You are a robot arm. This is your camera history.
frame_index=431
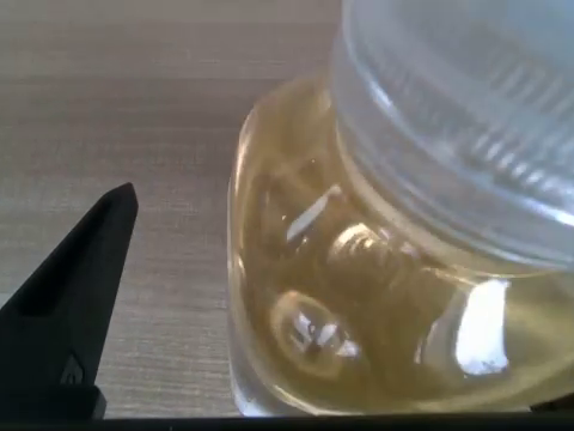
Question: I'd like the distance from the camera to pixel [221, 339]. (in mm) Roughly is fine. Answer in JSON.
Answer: {"value_mm": 197}

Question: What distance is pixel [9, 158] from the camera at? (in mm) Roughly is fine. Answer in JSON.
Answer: {"value_mm": 237}

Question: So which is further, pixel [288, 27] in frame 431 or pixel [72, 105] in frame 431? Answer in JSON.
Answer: {"value": "pixel [288, 27] in frame 431"}

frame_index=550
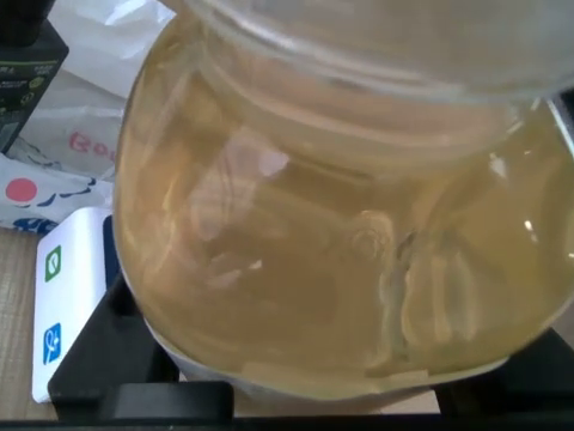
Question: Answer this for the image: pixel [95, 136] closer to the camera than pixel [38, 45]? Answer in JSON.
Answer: {"value": false}

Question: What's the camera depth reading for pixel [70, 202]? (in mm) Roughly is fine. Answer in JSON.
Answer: {"value_mm": 216}

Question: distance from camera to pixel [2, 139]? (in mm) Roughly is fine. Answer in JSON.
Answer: {"value_mm": 225}

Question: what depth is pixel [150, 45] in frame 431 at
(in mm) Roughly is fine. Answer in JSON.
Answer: {"value_mm": 297}

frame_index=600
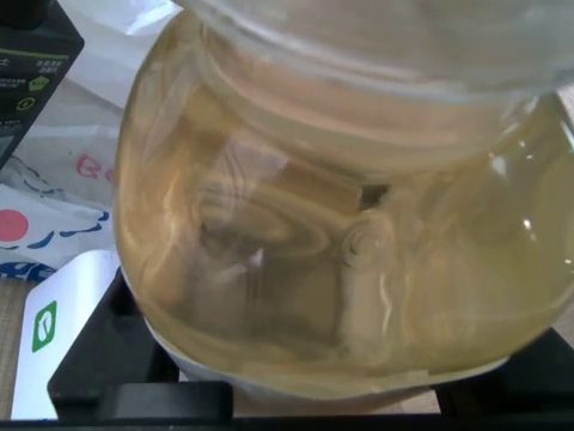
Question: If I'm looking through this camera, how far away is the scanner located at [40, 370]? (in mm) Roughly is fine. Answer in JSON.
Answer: {"value_mm": 145}

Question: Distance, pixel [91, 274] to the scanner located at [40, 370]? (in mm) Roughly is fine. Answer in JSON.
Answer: {"value_mm": 41}

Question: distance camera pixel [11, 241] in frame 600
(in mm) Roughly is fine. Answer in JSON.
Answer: {"value_mm": 142}

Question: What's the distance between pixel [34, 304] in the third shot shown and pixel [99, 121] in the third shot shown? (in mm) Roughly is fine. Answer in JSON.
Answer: {"value_mm": 163}

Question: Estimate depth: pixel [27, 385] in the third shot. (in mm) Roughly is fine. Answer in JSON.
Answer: {"value_mm": 146}

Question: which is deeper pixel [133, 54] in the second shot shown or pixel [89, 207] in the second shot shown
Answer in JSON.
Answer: {"value": "pixel [133, 54] in the second shot shown"}

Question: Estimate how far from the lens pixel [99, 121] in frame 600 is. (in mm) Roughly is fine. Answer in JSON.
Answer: {"value_mm": 283}

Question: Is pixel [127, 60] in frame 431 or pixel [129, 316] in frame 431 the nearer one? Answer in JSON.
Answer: {"value": "pixel [129, 316] in frame 431"}

